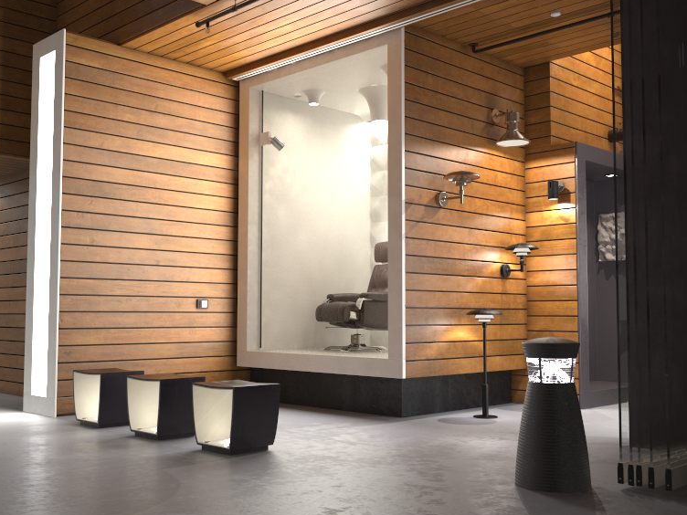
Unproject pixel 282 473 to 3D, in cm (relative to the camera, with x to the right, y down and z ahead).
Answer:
(-31, 109, 408)

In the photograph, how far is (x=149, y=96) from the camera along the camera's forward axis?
6990mm

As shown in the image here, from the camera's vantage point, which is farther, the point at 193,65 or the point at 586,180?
the point at 586,180

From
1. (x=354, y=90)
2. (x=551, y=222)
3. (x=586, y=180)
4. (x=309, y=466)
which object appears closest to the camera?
(x=309, y=466)

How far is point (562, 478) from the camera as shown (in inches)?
145

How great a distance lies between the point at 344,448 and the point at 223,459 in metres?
0.77

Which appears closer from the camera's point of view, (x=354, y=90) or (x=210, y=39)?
(x=210, y=39)

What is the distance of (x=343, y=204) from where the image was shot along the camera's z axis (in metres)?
8.39

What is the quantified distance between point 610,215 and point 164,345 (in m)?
4.53

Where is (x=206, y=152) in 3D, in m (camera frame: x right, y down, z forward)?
(-1.25, -0.96, 7.40)

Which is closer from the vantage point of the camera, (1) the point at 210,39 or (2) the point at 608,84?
(1) the point at 210,39

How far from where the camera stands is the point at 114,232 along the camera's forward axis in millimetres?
6689

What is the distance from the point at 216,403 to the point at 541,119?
411 centimetres

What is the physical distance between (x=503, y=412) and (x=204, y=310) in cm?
277

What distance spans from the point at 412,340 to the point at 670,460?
8.96ft

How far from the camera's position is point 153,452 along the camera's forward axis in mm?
4677

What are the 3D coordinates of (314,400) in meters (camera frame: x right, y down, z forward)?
(-0.25, 1.24, 7.00)

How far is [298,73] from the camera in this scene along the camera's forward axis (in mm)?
7119

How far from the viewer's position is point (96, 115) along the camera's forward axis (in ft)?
21.8

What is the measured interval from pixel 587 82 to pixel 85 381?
5.30m

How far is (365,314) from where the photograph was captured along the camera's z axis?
7.35m

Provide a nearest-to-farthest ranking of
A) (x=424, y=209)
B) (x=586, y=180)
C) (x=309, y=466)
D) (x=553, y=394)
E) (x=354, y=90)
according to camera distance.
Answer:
(x=553, y=394) < (x=309, y=466) < (x=424, y=209) < (x=354, y=90) < (x=586, y=180)

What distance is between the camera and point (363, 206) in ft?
28.2
